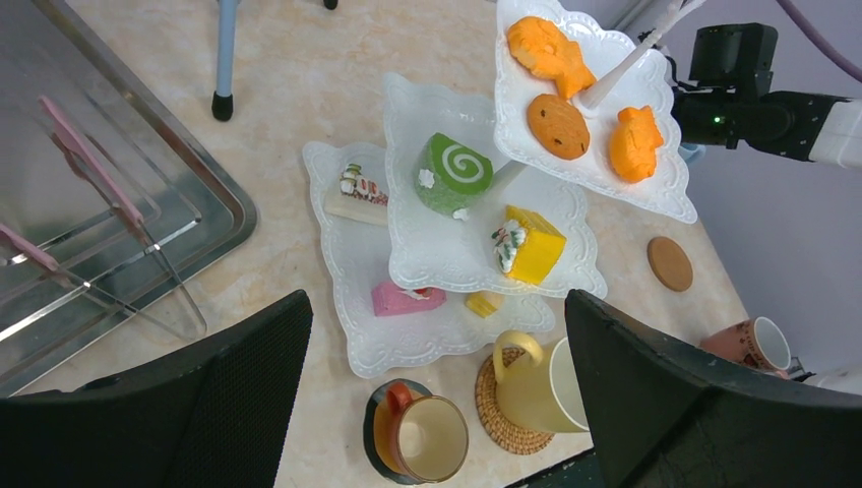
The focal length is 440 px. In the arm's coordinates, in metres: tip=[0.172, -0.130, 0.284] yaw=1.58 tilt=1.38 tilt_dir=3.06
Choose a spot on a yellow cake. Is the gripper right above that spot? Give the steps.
Yellow cake: at (531, 241)
Spot straight below the gripper: (295, 406)
Error right in the image ~ 0.125 m
Error up in the image ~ 0.102 m
Image right, in the arm's axes = (cos(yaw), sin(yaw)) = (cos(1.58), sin(1.58)) = (-0.009, 1.000)
Image up, in the arm's axes = (-sin(yaw), cos(yaw)) = (-1.000, -0.009)
Move = error right * image right + error up * image up = 0.125 * (-0.009, 1.000) + 0.102 * (-1.000, -0.009) = (-0.103, 0.124) m
Goal = tip + move = (0.172, -0.130) + (-0.103, 0.124) = (0.069, -0.006) m
Distance to move = sqrt((-0.103)**2 + 0.124**2) = 0.161 m
Lined up (within 0.02 m)? 0.161 >= 0.02, so no
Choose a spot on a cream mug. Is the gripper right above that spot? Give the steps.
Cream mug: at (540, 402)
Spot straight below the gripper: (295, 406)
Error right in the image ~ 0.189 m
Error up in the image ~ 0.004 m
Image right, in the arm's axes = (cos(yaw), sin(yaw)) = (cos(1.58), sin(1.58)) = (-0.009, 1.000)
Image up, in the arm's axes = (-sin(yaw), cos(yaw)) = (-1.000, -0.009)
Move = error right * image right + error up * image up = 0.189 * (-0.009, 1.000) + 0.004 * (-1.000, -0.009) = (-0.006, 0.189) m
Goal = tip + move = (0.172, -0.130) + (-0.006, 0.189) = (0.166, 0.059) m
Distance to move = sqrt((-0.006)**2 + 0.189**2) = 0.189 m
Lined up (within 0.02 m)? 0.189 >= 0.02, so no
